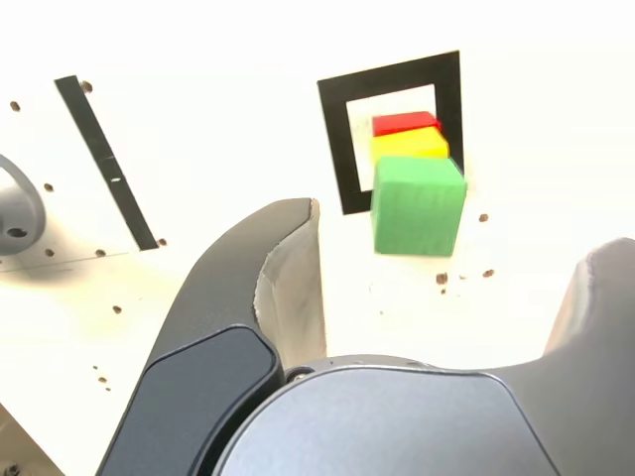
Input: which of the red cube and the surface at <36, 346> does the camera see from farther away
Answer in a sentence.
Output: Ranking the red cube and the surface at <36, 346> by depth, the farther comes out as the surface at <36, 346>.
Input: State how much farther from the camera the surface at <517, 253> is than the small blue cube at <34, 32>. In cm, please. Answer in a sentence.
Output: I can't see the small blue cube here.
Input: What's the as-the-crow-flies distance from the surface at <88, 149> to the surface at <253, 160> (cm)? Answer in a sentence.
Output: The Euclidean distance from the surface at <88, 149> to the surface at <253, 160> measures 13.5 cm.
Input: Give a pixel on a yellow cube, and its distance along the optical axis in cm.
Output: <409, 145>, 22.1 cm
Input: Could you estimate how far the surface at <208, 370> is from the camera (cm)? Answer in a sentence.
Output: The surface at <208, 370> lies at roughly 6.7 cm from the camera.
